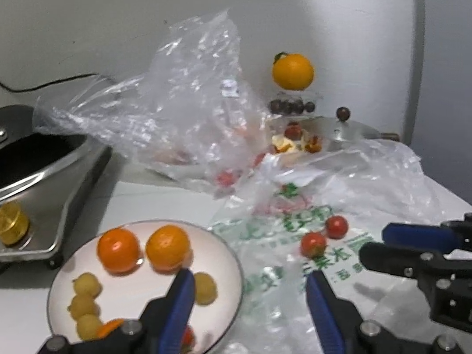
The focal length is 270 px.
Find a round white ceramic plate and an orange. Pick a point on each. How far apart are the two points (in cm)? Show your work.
Round white ceramic plate: at (124, 297), depth ≈ 21.9 cm
Orange: at (168, 247), depth ≈ 22.9 cm
Difference in the image plane ≈ 6.3 cm
Depth difference = 22.9 - 21.9 = 1.0 cm
Distance = sqrt(difference in the image plane^2 + depth difference^2) = sqrt(6.3^2 + 1.0^2) = 6.4 cm
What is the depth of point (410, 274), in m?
0.122
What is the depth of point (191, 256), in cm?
26.3
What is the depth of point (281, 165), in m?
0.320
